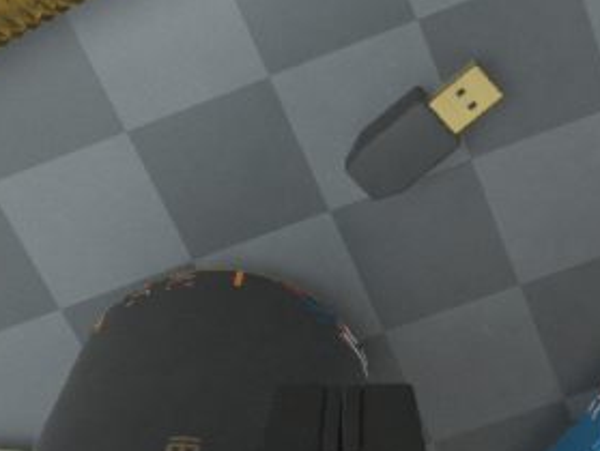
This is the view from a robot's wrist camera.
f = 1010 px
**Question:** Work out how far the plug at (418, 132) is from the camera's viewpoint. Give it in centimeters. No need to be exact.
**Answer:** The depth is 19 cm.

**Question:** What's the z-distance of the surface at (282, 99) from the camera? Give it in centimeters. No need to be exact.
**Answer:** The surface at (282, 99) sits about 20 cm away.

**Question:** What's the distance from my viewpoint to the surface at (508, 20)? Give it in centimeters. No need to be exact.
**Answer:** That's 19 cm.

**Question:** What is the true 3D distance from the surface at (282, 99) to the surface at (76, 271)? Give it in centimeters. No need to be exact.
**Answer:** 6 cm

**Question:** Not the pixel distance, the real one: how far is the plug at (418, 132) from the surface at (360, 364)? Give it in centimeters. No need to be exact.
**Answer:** approx 5 cm

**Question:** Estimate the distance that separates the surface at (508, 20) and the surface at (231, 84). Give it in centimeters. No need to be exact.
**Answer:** Best guess: 6 cm.

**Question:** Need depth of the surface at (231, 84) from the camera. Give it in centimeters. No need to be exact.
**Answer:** Roughly 20 cm.

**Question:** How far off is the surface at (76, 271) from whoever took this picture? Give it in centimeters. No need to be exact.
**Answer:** Around 22 cm.

